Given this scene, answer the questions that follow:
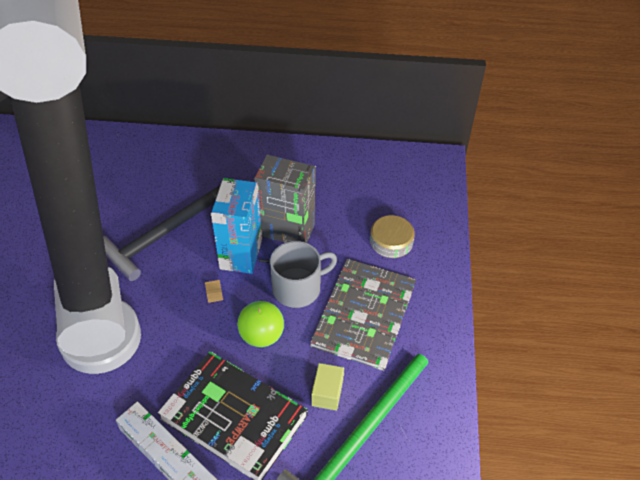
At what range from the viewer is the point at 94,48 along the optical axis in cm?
156.9

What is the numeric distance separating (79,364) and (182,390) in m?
0.184

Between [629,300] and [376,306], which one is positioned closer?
[376,306]

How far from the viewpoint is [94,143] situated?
5.441 ft

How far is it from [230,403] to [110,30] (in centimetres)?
218.1

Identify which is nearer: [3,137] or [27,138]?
[27,138]

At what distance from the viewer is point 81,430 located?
1.242 meters

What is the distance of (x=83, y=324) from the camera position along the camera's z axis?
120.6 cm

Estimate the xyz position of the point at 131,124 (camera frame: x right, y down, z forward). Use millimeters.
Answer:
(-421, -258, 1697)

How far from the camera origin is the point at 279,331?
4.306 feet

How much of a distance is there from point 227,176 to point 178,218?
0.162 metres

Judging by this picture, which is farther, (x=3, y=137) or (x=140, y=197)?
(x=3, y=137)

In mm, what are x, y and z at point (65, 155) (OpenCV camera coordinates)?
(-321, -107, 958)

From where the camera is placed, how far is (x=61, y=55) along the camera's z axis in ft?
2.710

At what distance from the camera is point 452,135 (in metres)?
1.671

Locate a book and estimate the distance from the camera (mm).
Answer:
[364, 314], 1376 mm

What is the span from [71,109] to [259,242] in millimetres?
605

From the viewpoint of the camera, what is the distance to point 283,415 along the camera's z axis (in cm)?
123.5
